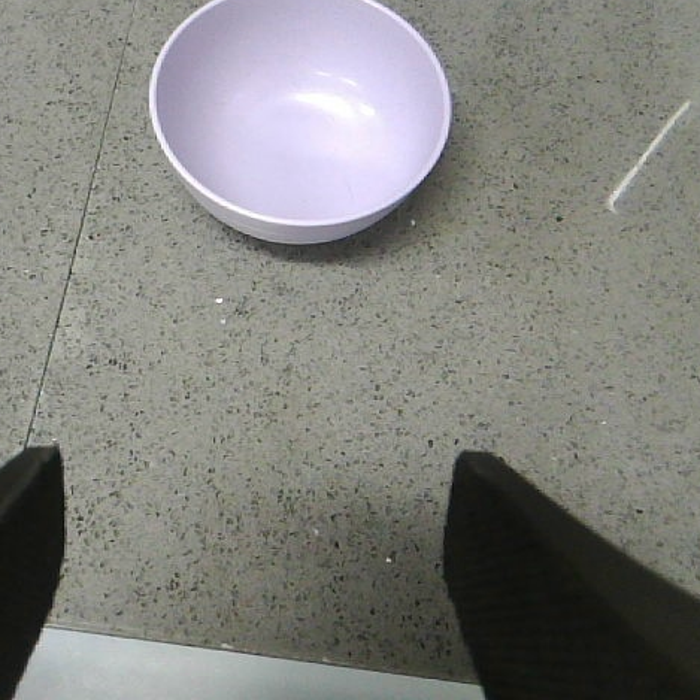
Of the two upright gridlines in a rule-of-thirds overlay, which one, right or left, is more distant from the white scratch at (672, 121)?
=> Left
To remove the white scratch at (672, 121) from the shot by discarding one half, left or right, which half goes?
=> Right
